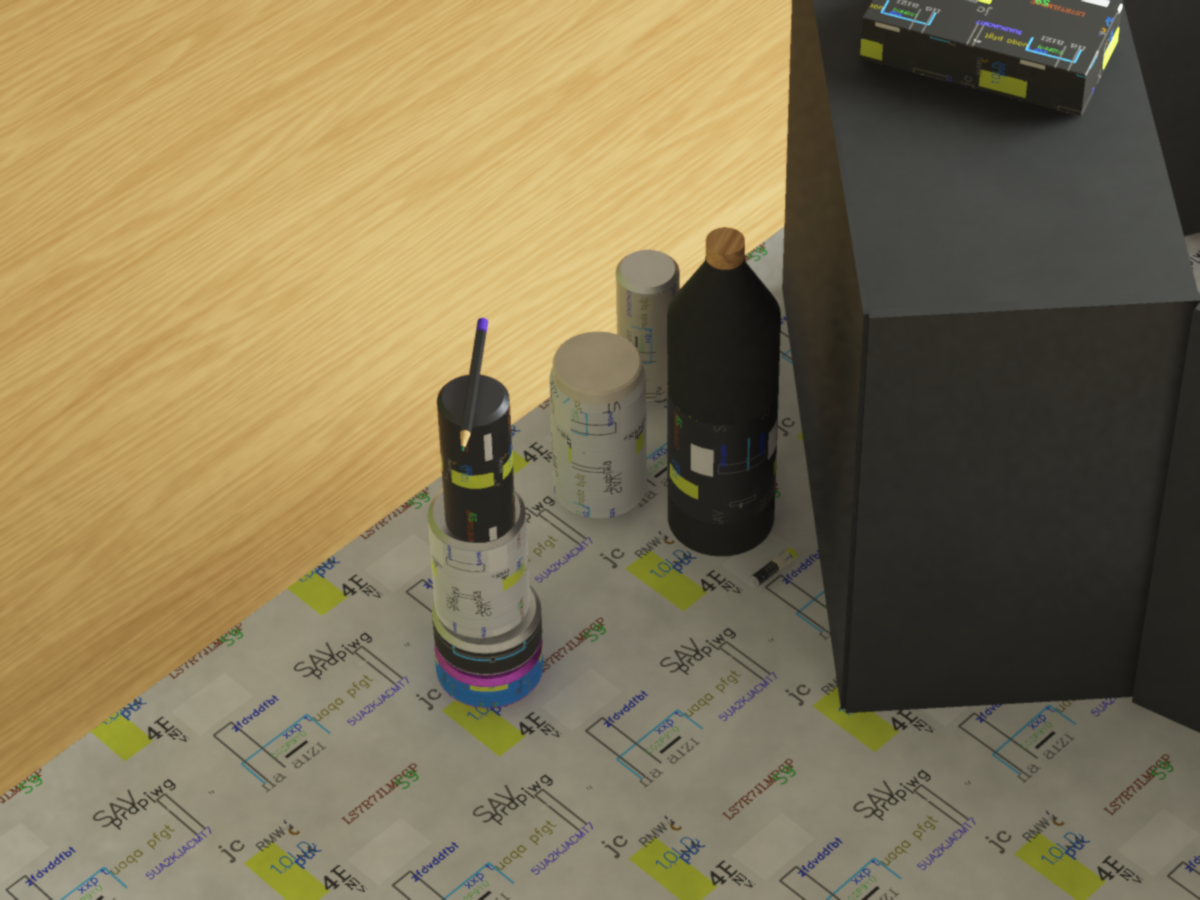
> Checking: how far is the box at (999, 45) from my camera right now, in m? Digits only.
2.48
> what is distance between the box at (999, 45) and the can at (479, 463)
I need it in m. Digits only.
0.48
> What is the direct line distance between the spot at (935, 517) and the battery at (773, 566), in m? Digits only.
0.28
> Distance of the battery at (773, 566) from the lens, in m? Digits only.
2.75
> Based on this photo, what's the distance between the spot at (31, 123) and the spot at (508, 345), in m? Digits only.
0.75
